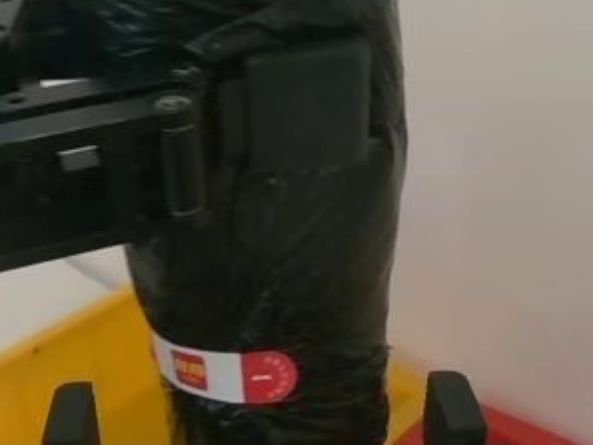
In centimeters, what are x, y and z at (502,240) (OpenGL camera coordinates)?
(8.0, -0.7, -31.7)

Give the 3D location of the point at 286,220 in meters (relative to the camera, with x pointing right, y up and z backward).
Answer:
(-0.002, 0.000, -0.136)

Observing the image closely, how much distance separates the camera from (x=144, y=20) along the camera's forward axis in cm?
11.8

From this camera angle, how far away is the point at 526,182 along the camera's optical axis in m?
0.298

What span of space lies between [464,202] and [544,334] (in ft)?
0.198

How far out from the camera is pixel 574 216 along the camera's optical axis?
289 millimetres

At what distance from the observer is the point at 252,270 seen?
139 mm

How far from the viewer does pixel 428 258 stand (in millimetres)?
349

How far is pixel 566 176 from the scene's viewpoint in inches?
11.22

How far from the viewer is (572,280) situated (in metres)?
0.300

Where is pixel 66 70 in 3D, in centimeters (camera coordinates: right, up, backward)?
(-3.9, 2.6, -13.1)

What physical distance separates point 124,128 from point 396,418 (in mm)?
266

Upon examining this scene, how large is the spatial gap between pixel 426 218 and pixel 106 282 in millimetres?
281

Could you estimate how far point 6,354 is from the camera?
14.65 inches

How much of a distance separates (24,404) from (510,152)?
10.15 inches

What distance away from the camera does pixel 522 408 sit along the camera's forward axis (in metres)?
0.343
